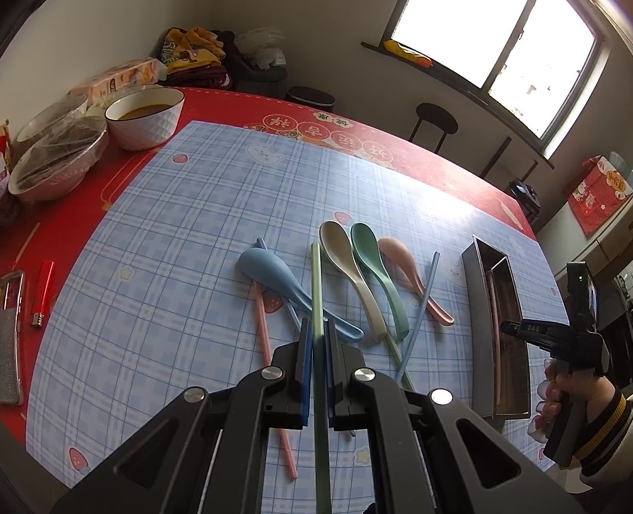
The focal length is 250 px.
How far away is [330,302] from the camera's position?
0.852 feet

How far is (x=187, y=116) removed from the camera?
41.1 centimetres

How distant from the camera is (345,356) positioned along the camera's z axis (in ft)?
0.280

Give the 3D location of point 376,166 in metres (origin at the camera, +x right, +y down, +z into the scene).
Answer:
(0.116, -0.177, 0.459)

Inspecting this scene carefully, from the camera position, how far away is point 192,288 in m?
0.226

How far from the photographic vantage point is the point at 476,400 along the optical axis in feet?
0.721

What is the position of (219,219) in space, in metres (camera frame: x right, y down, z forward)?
(-0.116, -0.045, 0.283)

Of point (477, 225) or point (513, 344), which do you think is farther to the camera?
point (477, 225)

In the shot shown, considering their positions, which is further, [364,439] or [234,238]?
[234,238]

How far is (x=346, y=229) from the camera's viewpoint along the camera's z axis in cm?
33.1

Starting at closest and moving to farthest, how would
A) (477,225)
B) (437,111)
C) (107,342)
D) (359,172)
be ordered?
(107,342) < (359,172) < (477,225) < (437,111)

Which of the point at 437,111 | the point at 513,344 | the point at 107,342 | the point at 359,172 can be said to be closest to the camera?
the point at 107,342

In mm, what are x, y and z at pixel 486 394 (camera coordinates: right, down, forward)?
(196, 158, 208)

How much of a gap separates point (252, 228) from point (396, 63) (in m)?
1.223

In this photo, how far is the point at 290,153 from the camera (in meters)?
0.405

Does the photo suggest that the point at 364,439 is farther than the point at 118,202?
No

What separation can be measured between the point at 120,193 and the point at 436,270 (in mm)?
464

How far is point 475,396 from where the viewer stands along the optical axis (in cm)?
22.7

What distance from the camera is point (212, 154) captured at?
0.353 meters

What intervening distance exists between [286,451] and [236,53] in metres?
1.164

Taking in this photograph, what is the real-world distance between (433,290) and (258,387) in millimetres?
303

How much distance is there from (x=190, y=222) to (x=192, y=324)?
4.95 inches

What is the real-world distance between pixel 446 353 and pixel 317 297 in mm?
219
